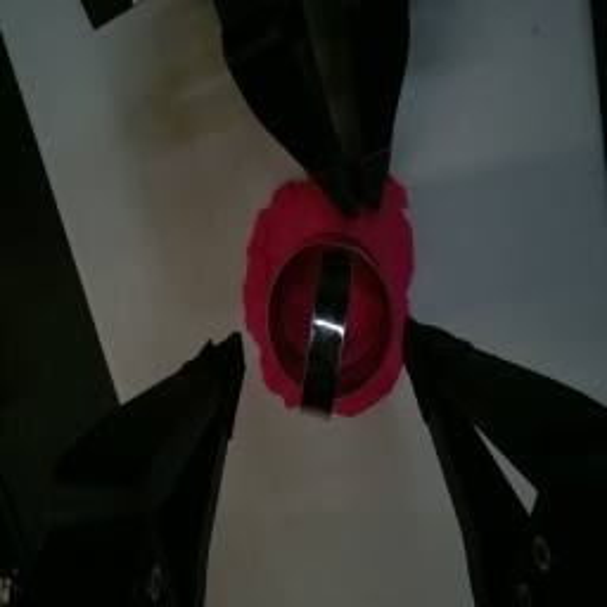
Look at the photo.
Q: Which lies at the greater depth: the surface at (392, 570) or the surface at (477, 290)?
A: surface at (392, 570)
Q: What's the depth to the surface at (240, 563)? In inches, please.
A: 9.1
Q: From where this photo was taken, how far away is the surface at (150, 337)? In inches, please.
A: 8.5
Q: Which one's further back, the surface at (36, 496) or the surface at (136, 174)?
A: surface at (36, 496)
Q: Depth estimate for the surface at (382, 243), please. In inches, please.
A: 7.2
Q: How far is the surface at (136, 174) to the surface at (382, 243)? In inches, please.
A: 5.4
